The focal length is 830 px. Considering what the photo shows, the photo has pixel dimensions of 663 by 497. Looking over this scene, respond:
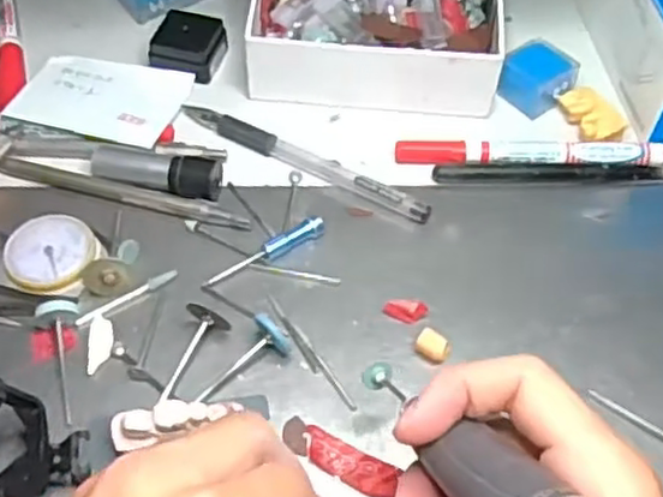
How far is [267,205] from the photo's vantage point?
15.05 inches

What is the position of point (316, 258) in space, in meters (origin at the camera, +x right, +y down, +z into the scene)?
(-0.007, 0.004, 0.361)

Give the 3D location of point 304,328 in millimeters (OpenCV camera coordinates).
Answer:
(-11, 33, 339)

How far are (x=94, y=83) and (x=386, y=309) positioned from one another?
0.197 meters

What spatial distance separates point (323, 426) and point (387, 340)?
46 mm

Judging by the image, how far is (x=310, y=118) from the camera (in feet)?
1.370

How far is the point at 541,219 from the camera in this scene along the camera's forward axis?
1.240ft

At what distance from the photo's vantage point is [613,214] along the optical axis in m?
0.382

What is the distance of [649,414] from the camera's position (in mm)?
321

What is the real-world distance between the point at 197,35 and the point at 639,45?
0.223m

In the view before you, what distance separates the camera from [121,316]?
1.109 ft

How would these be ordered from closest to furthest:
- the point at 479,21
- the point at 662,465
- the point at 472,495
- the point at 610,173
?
the point at 472,495 → the point at 662,465 → the point at 610,173 → the point at 479,21

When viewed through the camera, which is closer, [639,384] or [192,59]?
[639,384]

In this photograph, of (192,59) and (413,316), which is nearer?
(413,316)

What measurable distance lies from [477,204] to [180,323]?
14.5cm

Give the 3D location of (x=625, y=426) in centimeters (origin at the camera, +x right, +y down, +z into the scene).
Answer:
(11.0, 6.7, 31.6)

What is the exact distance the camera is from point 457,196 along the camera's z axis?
1.269 feet

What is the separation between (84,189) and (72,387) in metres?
0.104

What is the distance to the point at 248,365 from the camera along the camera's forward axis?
327 mm

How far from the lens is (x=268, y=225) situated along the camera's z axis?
0.374 metres

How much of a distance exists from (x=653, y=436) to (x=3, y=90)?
0.339 m

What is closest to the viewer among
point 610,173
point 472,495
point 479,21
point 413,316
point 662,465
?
point 472,495

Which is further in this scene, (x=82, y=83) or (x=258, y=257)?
(x=82, y=83)
